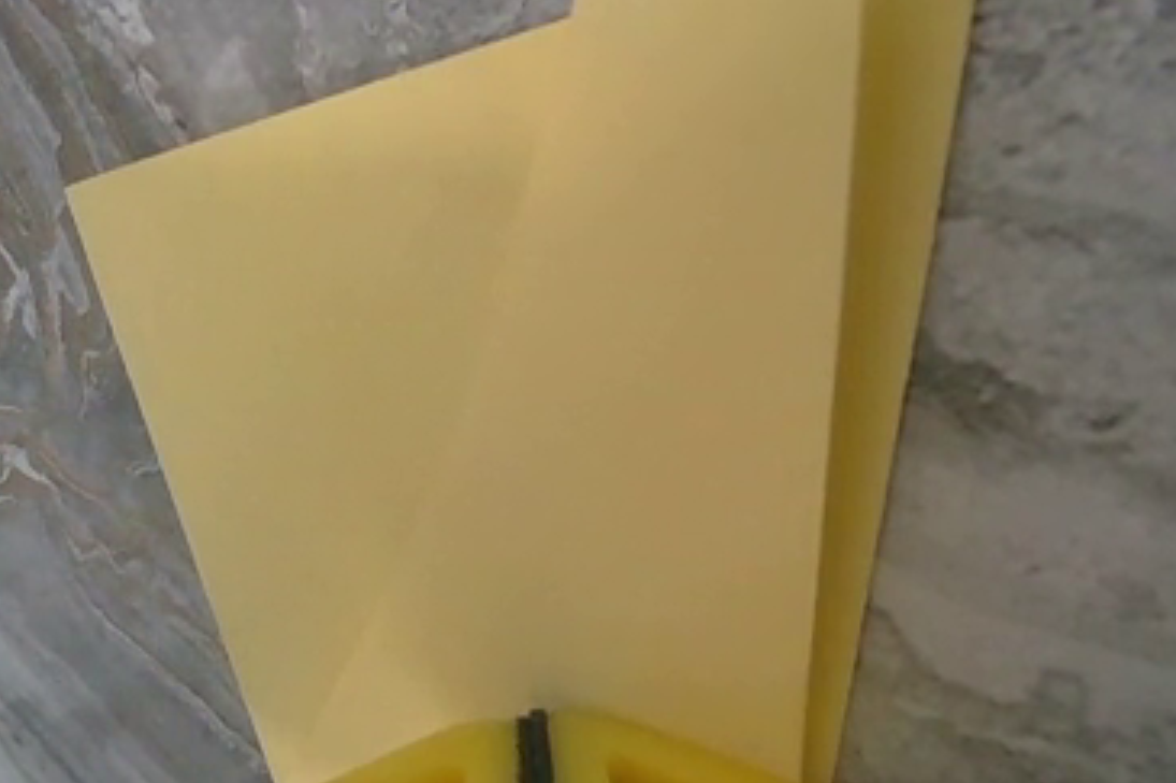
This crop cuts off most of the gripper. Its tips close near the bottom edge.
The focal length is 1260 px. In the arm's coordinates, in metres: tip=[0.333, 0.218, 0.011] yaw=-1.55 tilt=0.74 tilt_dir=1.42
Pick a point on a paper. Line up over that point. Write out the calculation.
Paper: at (513, 339)
Where the gripper would land: (560, 764)
Offset right in the picture ≈ -0.002 m
Offset up in the picture ≈ 0.034 m
Picture right, in the arm's axes = (cos(yaw), sin(yaw)) = (cos(-1.55), sin(-1.55)) = (0.021, -1.000)
Picture up, in the arm's axes = (-sin(yaw), cos(yaw)) = (1.000, 0.021)
Move = offset right × picture right + offset up × picture up = -0.002 × (0.021, -1.000) + 0.034 × (1.000, 0.021) = (0.034, 0.003) m
Target = tip + move = (0.333, 0.218) + (0.034, 0.003) = (0.367, 0.221) m
Distance to move = √(0.034² + 0.003²) = 0.034 m
Already lined up (within 0.02 m)? 0.034 ≥ 0.02, so no
